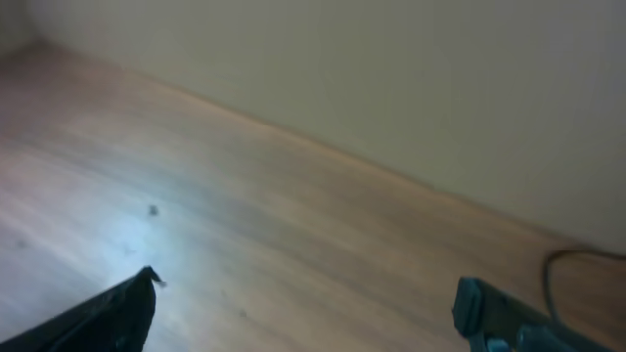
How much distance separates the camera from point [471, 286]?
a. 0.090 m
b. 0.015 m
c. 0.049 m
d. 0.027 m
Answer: a
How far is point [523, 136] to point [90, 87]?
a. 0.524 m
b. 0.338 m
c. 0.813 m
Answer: c
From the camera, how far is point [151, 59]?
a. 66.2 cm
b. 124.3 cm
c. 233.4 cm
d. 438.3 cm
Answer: a
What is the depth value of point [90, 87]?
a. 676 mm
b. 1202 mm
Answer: a
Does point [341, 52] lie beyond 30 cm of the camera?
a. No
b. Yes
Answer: b
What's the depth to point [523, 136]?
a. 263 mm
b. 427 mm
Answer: b
